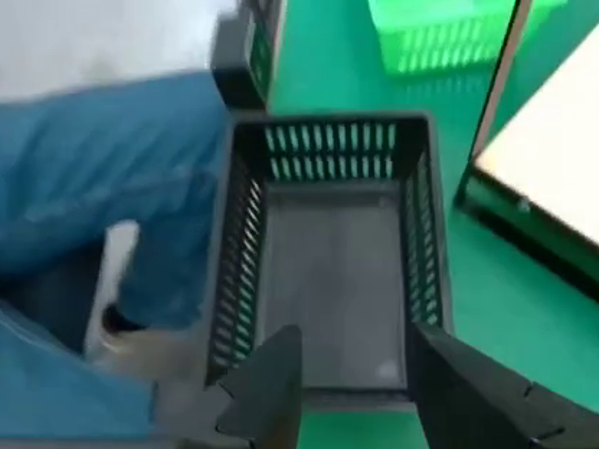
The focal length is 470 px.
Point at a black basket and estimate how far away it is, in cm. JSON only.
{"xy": [329, 239], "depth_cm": 28.3}
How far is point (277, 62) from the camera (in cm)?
34.2
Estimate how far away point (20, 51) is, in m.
1.520
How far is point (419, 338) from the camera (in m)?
0.098
